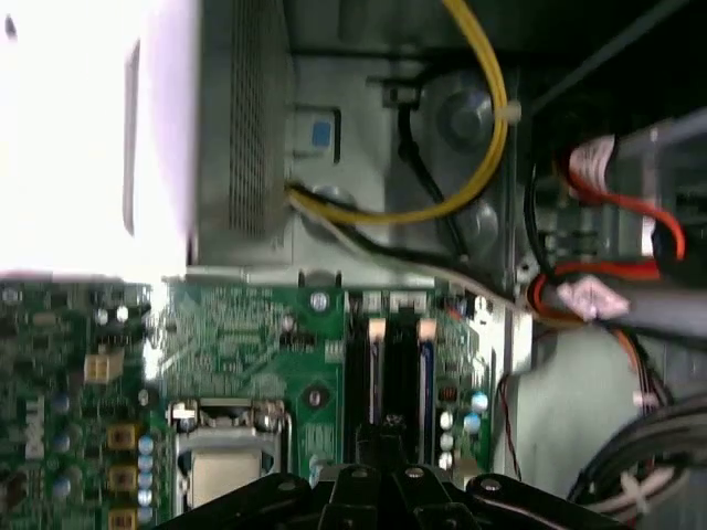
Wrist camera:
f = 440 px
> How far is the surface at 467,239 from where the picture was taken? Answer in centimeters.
Depth: 21.0 centimeters.
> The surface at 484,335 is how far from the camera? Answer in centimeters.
Maybe 20.1 centimeters.
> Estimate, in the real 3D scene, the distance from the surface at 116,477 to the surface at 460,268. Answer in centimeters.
Somewhere around 17.5 centimeters.
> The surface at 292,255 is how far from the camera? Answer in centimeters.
I'd estimate 20.3 centimeters.
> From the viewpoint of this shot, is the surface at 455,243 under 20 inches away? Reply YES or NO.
YES
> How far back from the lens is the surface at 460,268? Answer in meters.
It's 0.196 meters away.
